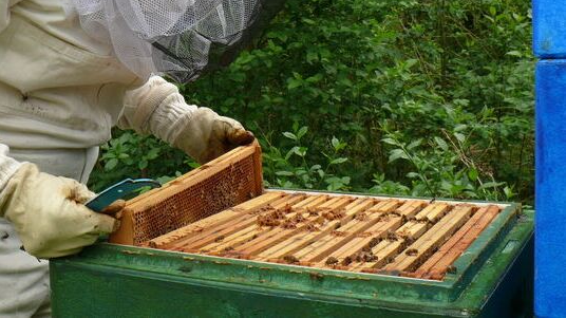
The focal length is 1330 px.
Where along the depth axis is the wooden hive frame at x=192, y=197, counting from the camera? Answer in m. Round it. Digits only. 1.91
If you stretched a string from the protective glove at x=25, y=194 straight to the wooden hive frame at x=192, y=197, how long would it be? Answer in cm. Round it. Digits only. 28
